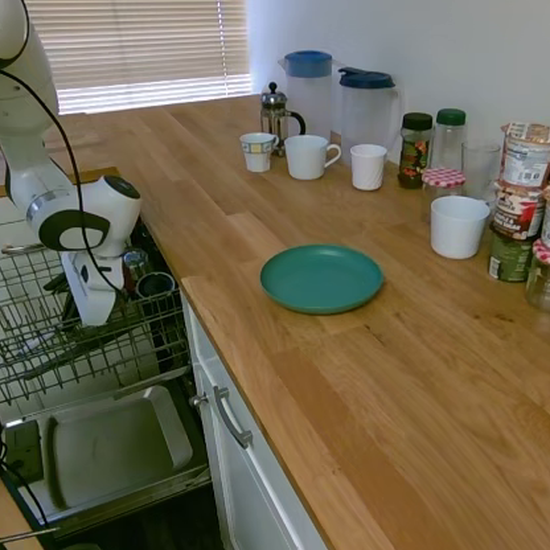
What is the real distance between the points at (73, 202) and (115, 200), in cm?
6.7
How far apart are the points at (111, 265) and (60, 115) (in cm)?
31.9
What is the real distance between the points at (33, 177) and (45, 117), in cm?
21.6
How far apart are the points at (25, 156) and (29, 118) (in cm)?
19.3
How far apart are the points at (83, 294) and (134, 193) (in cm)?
21.4
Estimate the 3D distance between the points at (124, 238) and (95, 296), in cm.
11.6
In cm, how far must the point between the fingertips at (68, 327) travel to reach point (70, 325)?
1.8
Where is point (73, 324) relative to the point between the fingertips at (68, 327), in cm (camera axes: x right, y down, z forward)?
1.7, -0.6, -1.3
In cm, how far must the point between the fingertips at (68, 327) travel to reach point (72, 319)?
4.0
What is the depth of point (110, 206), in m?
0.868
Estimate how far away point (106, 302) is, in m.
0.932
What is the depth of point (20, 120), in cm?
65.0
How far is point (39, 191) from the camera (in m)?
0.831
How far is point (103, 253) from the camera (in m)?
0.922
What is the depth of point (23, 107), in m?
0.639
